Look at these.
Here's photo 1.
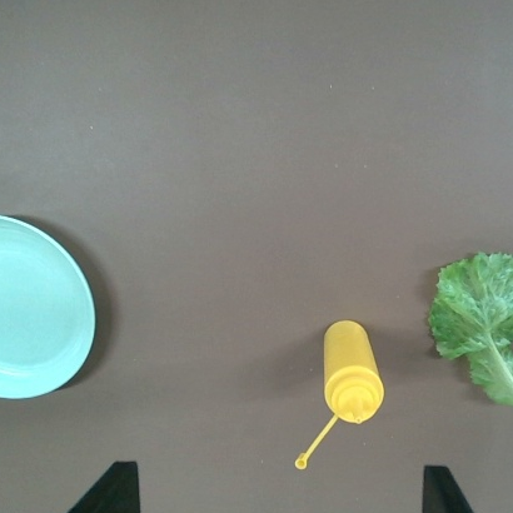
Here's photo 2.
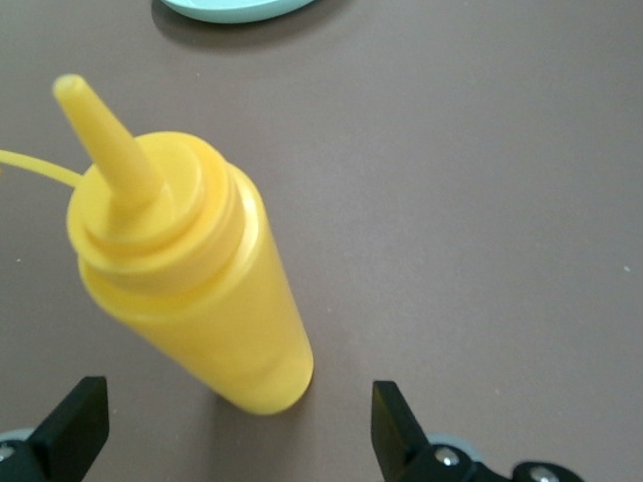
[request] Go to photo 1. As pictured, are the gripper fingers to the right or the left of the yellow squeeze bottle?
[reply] left
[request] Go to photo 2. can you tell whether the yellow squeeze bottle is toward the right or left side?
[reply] left
